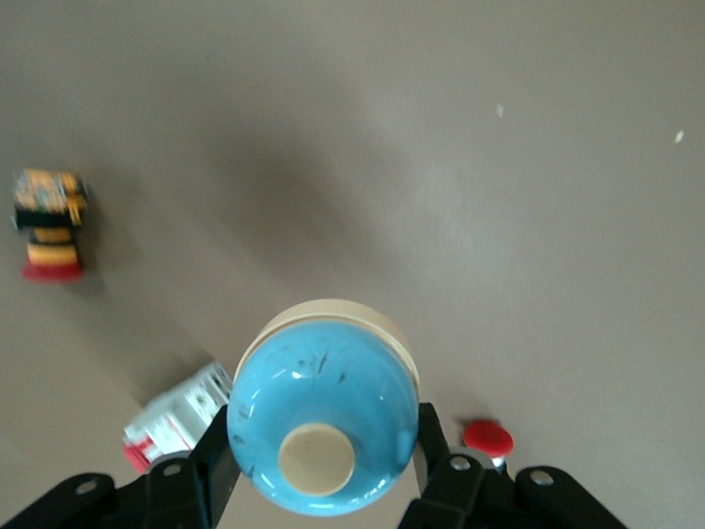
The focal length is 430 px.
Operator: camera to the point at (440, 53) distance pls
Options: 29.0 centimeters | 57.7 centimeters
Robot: 29.0 centimeters
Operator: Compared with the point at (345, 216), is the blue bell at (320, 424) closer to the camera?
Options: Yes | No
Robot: Yes
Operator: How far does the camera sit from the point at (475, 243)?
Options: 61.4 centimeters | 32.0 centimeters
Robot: 32.0 centimeters
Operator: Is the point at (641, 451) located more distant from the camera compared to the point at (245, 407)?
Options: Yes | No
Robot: Yes
